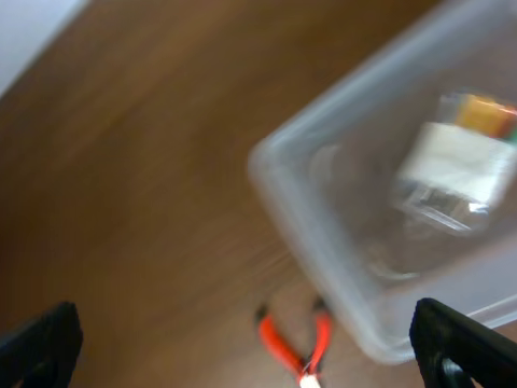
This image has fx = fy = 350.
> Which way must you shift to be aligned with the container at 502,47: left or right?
Right
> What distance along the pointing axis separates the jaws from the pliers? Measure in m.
0.178 meters
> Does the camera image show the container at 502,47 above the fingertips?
Yes
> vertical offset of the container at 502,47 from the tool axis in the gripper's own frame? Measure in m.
Up by 0.055 meters
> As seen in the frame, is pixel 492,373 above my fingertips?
No
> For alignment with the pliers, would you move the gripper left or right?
Right
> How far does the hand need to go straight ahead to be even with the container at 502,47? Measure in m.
0.240 meters
